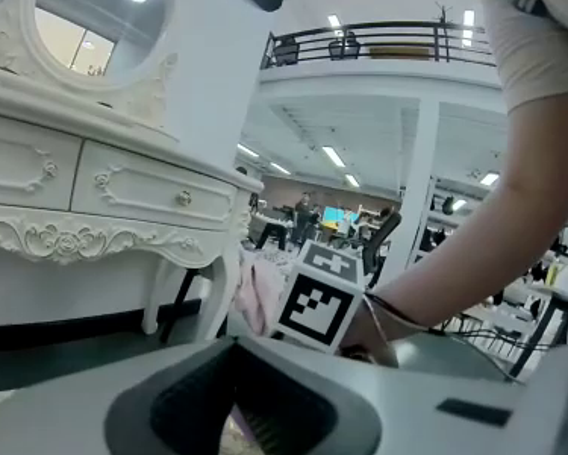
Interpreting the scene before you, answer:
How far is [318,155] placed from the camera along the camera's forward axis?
17.168 ft

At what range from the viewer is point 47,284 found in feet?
1.59

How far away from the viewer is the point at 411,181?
2.26 meters

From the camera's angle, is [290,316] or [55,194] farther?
[55,194]

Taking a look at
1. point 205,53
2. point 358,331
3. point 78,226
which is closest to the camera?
point 358,331

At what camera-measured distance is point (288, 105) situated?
3.43 metres

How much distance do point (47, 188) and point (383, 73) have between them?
314.3cm

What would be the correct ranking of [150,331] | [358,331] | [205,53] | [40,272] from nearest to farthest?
[358,331], [40,272], [205,53], [150,331]

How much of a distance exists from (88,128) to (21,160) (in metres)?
0.11

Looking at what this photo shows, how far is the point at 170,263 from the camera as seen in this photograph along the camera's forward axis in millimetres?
848

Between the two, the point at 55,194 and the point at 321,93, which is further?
the point at 321,93

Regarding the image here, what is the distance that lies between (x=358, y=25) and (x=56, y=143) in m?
3.95

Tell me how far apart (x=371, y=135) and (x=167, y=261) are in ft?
13.31

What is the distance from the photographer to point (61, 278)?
0.53 meters

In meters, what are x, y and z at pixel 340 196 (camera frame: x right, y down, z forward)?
(1.535, -0.834, 6.293)

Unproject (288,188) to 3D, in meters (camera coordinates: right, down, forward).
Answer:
(0.138, -1.031, 6.128)

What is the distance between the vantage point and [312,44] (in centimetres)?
308.6

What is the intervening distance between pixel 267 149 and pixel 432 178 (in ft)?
12.99

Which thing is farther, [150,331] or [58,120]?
[150,331]

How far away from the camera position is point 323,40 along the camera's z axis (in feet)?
9.54

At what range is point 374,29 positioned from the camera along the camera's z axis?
2615mm

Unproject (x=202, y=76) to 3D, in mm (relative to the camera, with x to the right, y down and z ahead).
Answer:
(-309, -628, 791)

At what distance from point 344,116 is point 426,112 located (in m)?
1.47
